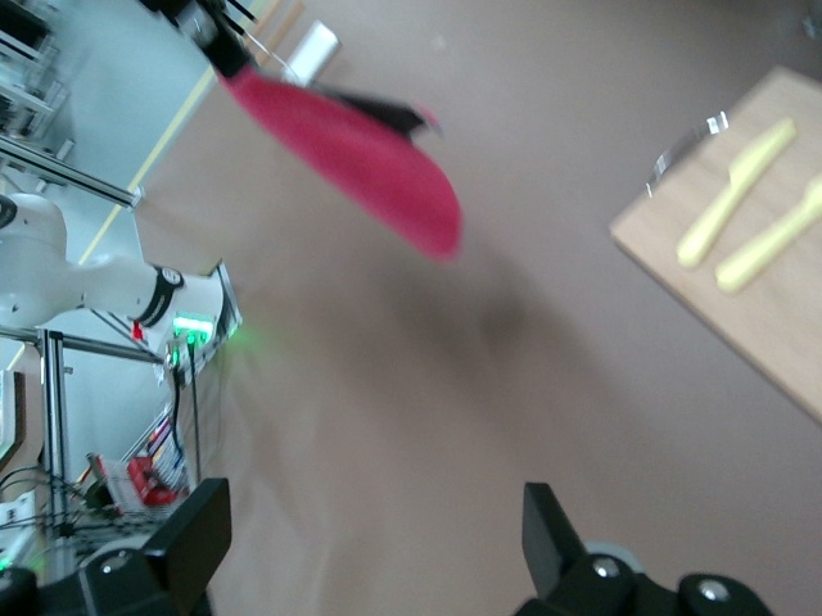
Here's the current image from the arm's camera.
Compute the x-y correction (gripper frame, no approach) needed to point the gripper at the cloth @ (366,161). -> It's 28 mm to the left and 157 mm up in the gripper's frame.
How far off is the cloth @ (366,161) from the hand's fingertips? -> Distance from the fingertips to the cloth @ (366,161): 331 mm.
